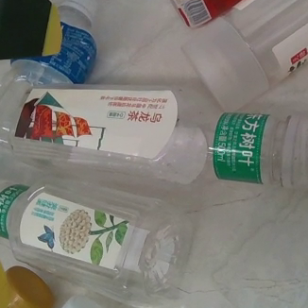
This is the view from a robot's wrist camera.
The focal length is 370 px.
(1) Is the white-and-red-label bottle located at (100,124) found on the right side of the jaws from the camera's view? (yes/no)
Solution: No
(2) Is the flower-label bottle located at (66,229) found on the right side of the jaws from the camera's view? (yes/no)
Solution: No
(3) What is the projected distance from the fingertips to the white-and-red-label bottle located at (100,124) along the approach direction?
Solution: About 136 mm
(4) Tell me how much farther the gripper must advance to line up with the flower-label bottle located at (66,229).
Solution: About 97 mm
